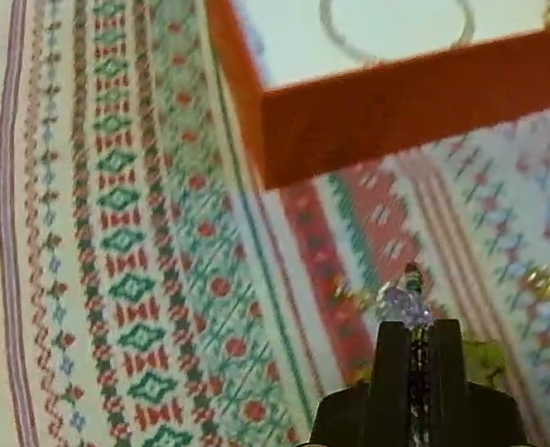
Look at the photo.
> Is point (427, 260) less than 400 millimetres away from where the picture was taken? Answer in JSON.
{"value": true}
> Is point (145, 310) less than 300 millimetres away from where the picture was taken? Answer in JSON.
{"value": true}
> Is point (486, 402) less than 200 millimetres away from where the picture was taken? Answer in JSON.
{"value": true}
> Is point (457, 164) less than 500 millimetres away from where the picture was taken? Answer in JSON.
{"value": true}
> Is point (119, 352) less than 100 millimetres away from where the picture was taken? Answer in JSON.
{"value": false}
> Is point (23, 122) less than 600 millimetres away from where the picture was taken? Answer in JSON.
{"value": true}
